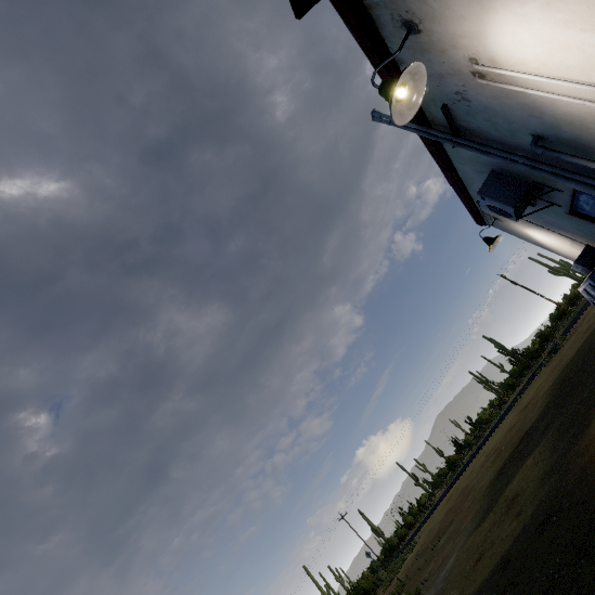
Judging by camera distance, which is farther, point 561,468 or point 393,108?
point 561,468

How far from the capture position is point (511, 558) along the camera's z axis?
22.4 feet

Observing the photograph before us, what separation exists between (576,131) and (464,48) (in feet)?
4.20

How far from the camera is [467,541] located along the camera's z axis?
11.4 m

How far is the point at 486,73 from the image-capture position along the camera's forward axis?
2906 mm

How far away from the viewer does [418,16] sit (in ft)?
8.81

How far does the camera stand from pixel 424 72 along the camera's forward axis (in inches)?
110

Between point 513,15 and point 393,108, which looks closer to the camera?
point 513,15

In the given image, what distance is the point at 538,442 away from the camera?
11.6 metres

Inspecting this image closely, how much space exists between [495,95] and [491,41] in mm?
750

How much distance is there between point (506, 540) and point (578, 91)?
948 cm

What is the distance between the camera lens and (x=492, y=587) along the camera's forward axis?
6.76 m

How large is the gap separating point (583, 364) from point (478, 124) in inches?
555

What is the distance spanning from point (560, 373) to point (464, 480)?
1289 cm

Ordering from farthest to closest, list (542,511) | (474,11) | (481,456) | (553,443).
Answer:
1. (481,456)
2. (553,443)
3. (542,511)
4. (474,11)

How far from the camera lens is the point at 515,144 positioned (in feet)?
12.7

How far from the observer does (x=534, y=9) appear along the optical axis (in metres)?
2.06

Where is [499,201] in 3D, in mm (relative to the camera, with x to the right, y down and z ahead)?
(2826, -1348, 4755)

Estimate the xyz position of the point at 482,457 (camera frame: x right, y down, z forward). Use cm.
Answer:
(1331, 1144, 2437)

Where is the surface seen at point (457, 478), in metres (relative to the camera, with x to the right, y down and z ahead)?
(14.50, 16.23, 30.70)

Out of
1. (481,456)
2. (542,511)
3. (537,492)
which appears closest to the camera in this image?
(542,511)

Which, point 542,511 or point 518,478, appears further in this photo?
point 518,478

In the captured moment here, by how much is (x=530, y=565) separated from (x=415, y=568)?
18.3 meters
